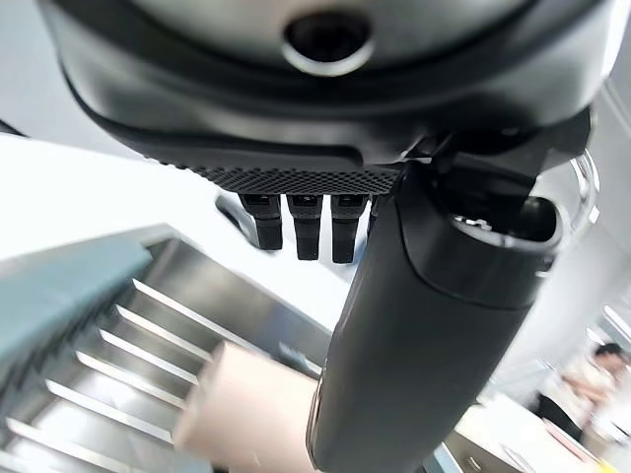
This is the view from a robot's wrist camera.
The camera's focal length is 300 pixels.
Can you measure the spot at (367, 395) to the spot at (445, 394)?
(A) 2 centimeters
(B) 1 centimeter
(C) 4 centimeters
(A)
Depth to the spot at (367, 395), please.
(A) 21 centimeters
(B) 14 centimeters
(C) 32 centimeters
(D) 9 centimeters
(D)
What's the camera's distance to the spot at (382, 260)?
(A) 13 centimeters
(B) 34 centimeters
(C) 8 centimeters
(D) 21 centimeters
(C)
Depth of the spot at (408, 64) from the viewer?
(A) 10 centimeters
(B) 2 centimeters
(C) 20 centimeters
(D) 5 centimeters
(D)
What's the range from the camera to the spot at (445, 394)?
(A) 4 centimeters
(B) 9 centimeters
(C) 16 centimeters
(B)
